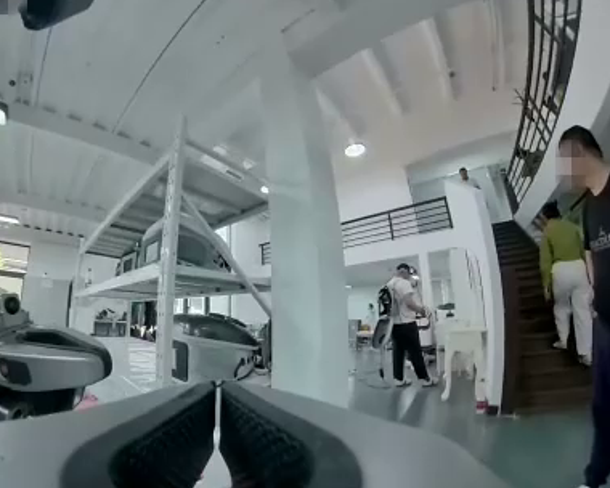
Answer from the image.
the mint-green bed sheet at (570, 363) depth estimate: no mint-green bed sheet in view
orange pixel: can't see any orange
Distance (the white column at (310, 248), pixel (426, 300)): 521.2 centimeters
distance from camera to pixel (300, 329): 84.5 centimeters
